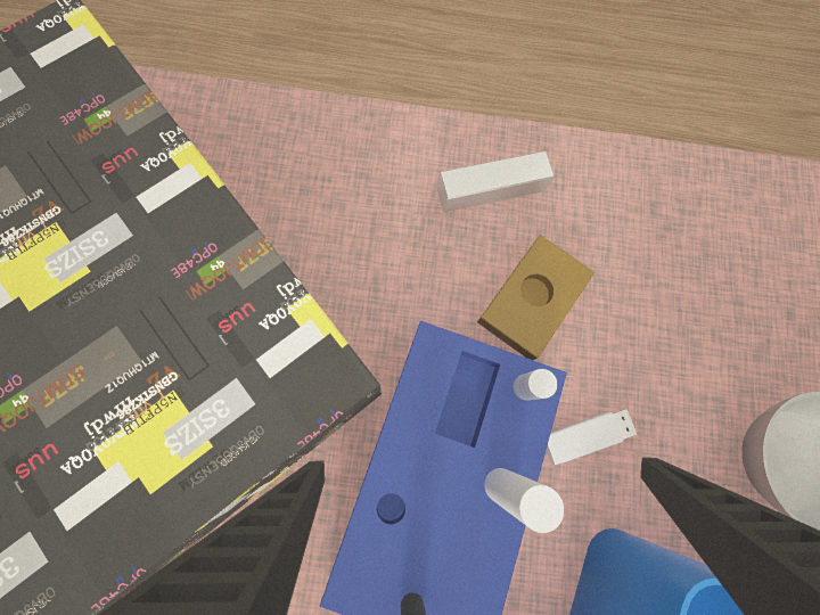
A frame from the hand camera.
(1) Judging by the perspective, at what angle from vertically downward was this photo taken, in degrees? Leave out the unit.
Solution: 13
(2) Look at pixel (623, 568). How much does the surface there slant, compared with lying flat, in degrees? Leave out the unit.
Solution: 90
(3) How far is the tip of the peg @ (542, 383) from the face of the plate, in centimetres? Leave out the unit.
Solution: 2.5
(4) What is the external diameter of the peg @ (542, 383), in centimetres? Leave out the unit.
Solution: 1.2
